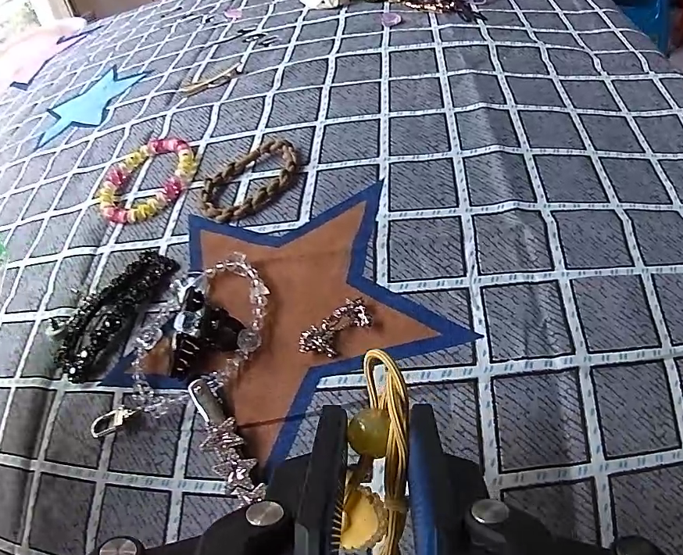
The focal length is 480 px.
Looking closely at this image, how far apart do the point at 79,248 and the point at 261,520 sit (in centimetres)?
24.5

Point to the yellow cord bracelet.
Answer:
[386,417]

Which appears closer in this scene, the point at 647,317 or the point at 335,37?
the point at 647,317

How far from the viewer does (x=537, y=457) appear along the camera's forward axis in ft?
0.48

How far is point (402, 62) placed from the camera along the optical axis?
1.031ft

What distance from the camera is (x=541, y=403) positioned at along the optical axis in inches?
6.23

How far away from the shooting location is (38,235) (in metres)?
0.28

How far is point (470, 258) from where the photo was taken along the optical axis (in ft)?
0.67

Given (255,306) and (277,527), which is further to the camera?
(255,306)

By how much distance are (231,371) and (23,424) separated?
120mm

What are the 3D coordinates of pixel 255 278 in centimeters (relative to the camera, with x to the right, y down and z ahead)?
(-3.8, 0.0, 21.2)

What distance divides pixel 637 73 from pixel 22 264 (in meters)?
0.44

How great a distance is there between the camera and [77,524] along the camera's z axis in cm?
16.0

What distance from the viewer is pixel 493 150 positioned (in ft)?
0.79

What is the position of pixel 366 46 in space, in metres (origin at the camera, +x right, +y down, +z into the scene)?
(0.017, -0.176, 0.336)

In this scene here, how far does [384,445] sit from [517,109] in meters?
0.23

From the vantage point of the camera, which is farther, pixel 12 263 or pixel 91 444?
pixel 12 263

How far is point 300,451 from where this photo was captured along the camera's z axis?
16.6cm
